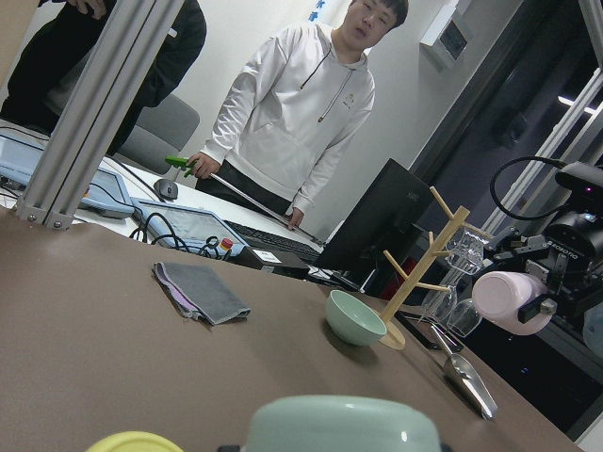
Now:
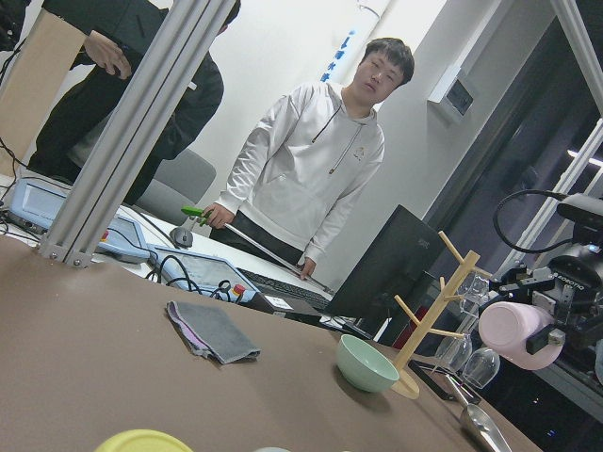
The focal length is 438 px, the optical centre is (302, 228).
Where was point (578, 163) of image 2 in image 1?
[572, 113]
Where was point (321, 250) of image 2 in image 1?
[309, 200]
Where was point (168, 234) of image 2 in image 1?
[152, 186]
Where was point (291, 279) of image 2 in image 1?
[279, 229]
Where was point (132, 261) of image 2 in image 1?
[116, 216]
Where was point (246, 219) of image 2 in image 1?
[232, 169]
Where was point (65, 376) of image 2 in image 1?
[52, 347]
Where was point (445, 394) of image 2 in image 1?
[429, 343]
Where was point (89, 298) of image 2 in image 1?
[72, 261]
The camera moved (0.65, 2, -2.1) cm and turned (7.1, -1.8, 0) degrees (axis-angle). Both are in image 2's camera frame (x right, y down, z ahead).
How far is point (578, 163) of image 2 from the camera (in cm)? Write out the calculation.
Same point in image 1: (572, 113)
Lens distortion: small
With the camera's turn undone = (572, 113) rotated by (-7.1, 1.8, 0) degrees = (584, 168)
Parallax in x = 584 - 578 = 6 px, too small to triangulate
Estimated depth: about 129.9 cm
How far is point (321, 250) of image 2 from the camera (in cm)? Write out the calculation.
Same point in image 1: (309, 200)
Lens distortion: small
With the camera's turn undone = (309, 200) rotated by (-7.1, 1.8, 0) degrees = (323, 254)
Parallax in y = 254 - 250 = 4 px, too small to triangulate
Estimated depth: about 185.9 cm
